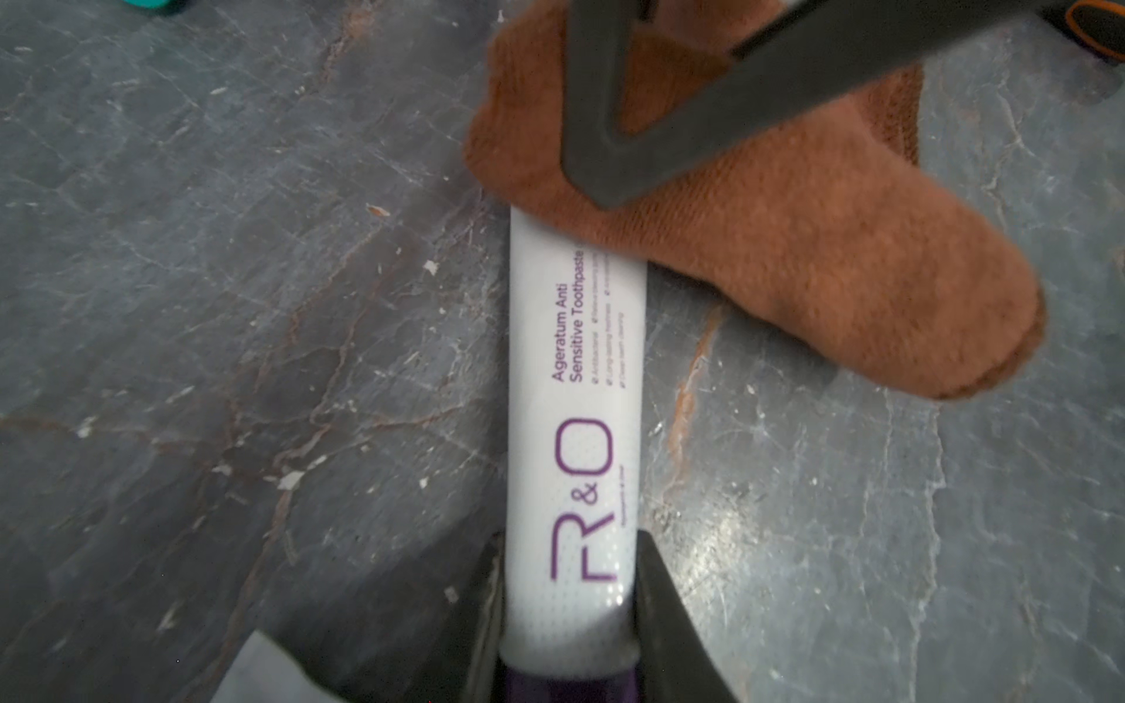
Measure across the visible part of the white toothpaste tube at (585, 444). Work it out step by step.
Real span ≈ 2.9 cm
Edges: (508, 443), (639, 446)
Span in the image = √((639 - 508)² + (446 - 443)²) = 131 px
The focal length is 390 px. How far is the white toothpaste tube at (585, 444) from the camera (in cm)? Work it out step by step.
Distance = focal length × real span / span in the image = 390 × 2.9 / 131 = 8.6 cm
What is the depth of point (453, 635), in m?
0.066
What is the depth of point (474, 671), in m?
0.062
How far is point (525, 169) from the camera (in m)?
0.087
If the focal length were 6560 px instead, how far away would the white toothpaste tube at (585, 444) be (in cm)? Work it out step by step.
Distance = focal length × real span / span in the image = 6560 × 2.9 / 131 = 145.2 cm
